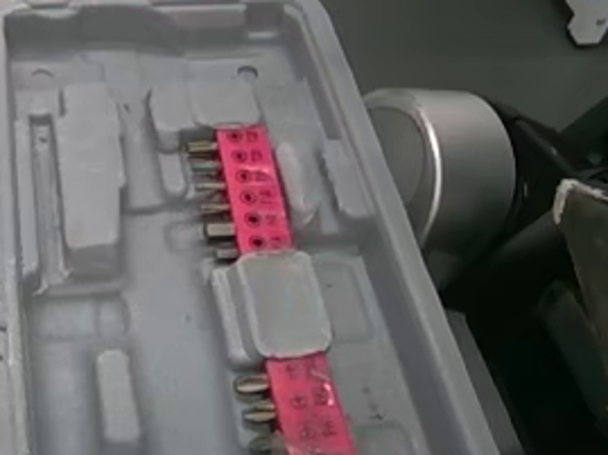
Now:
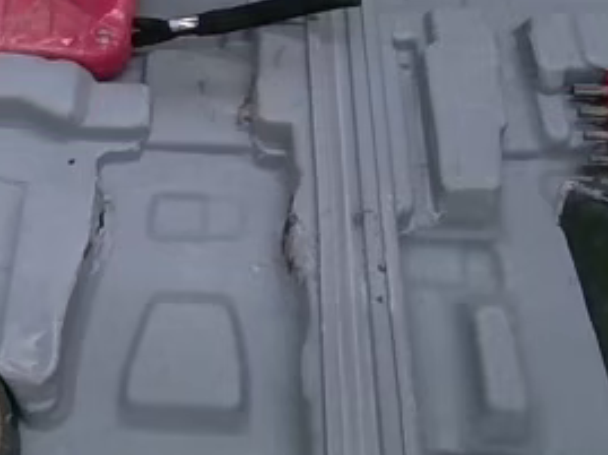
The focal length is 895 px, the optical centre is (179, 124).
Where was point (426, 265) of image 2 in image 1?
[59, 321]
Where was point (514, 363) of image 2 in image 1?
[129, 399]
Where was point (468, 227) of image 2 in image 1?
[97, 281]
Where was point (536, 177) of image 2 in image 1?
[161, 229]
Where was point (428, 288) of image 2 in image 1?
[59, 341]
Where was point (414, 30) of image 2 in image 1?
[50, 106]
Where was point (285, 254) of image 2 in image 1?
out of view
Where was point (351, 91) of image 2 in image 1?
out of view
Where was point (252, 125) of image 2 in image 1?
out of view
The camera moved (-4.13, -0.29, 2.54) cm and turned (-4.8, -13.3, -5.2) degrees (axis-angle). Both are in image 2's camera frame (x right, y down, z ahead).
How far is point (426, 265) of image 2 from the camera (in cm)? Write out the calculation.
Same point in image 1: (59, 321)
Lens distortion: small
Without the rotation = (59, 321) rotated by (4.8, 13.3, 5.2) degrees = (254, 240)
Parallax in x = 254 - 426 = -172 px
Pixels from centre = 254 - 179 = 75 px
Depth = (focal length * move right - pixels from centre * move ahead) / parallax = (895 * (-4.13) - 75 * 2.54) / (-172) = (-3696.35 - 190.5) / (-172) = -3886.85 / (-172) = 22.6 cm
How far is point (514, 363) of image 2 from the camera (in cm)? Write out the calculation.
Same point in image 1: (129, 399)
Lens distortion: small
Without the rotation = (129, 399) rotated by (4.8, 13.3, 5.2) degrees = (316, 325)
Parallax in x = 316 - 514 = -198 px
Pixels from centre = 316 - 179 = 137 px
Depth = (focal length * move right - pixels from centre * move ahead) / parallax = (895 * (-4.13) - 137 * 2.54) / (-198) = (-3696.35 - 347.98) / (-198) = -4044.33 / (-198) = 20.4 cm
